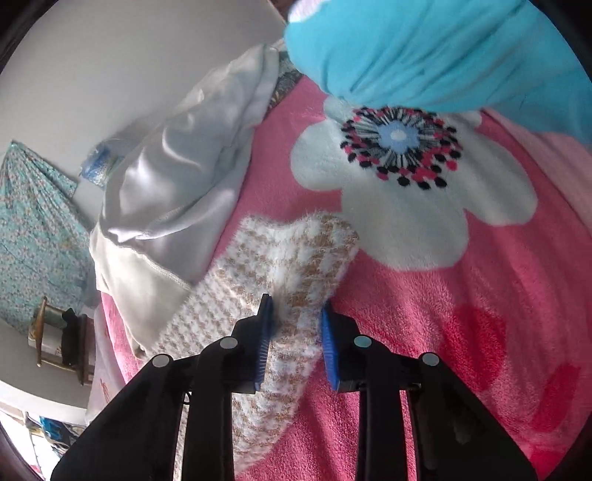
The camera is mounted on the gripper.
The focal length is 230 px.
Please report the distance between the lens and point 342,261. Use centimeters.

12 centimeters

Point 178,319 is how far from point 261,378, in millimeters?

137 millimeters

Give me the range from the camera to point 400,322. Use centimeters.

11 centimeters

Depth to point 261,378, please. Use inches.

3 inches

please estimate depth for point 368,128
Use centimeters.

18 centimeters

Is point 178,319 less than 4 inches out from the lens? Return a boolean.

False

